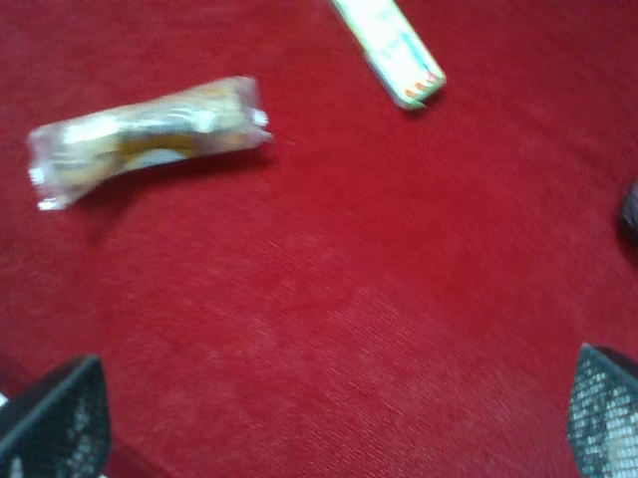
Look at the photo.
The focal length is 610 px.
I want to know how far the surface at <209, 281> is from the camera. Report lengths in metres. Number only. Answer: 0.376
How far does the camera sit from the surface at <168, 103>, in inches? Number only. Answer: 13.8
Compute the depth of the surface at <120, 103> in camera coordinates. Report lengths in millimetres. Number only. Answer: 383
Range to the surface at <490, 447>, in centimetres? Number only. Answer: 37.8
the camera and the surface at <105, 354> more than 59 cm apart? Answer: No.
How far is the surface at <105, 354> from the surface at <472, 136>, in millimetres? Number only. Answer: 266
